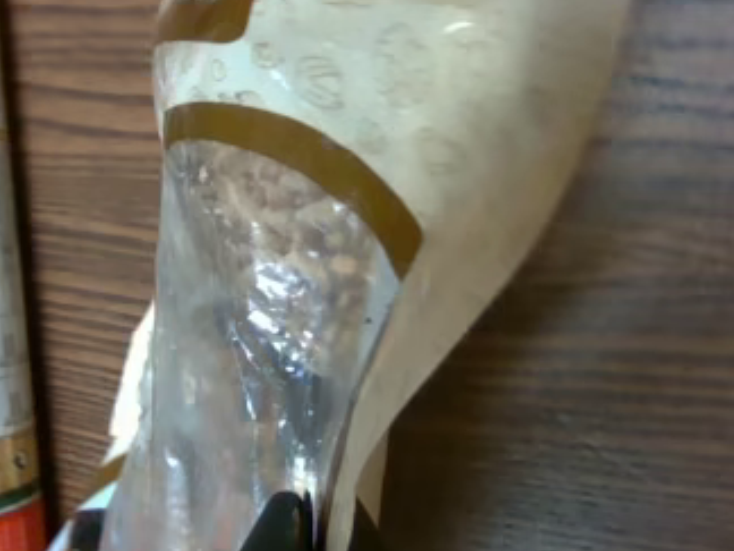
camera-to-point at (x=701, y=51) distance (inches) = 6.0
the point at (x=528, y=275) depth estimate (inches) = 6.6
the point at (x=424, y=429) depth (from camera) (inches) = 7.0
